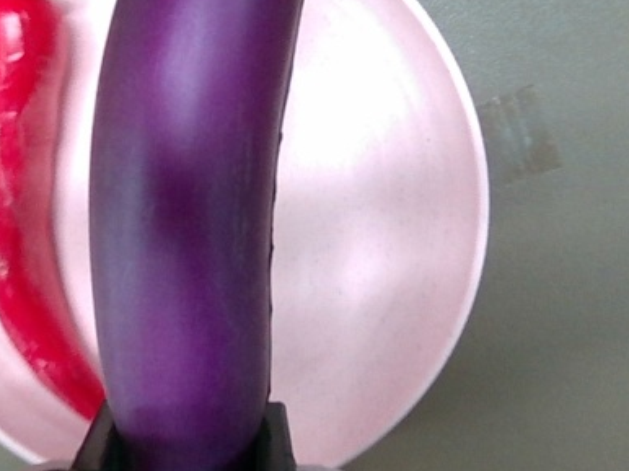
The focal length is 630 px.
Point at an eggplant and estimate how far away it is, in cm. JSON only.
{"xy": [196, 72], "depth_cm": 9.6}
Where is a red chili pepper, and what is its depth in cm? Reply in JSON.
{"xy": [15, 59], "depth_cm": 18.9}
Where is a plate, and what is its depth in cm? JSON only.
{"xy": [380, 214], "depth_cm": 20.7}
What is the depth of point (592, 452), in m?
0.21
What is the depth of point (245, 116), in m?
0.10
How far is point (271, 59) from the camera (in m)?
0.10
